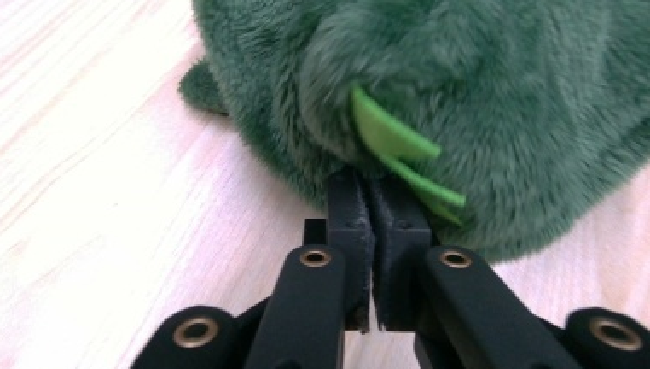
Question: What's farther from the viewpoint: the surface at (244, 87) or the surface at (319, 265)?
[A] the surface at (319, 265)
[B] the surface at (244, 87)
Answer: B

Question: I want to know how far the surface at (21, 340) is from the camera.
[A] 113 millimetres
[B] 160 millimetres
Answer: A

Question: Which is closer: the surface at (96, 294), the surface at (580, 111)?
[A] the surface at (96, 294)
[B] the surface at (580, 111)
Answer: B

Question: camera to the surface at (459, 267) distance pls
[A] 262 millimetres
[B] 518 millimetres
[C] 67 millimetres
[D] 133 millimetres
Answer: C

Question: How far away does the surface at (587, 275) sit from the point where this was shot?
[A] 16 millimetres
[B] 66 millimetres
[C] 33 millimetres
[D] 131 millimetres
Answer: D

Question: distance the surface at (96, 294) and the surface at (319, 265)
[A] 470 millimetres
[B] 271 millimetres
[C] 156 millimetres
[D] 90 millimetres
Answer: D

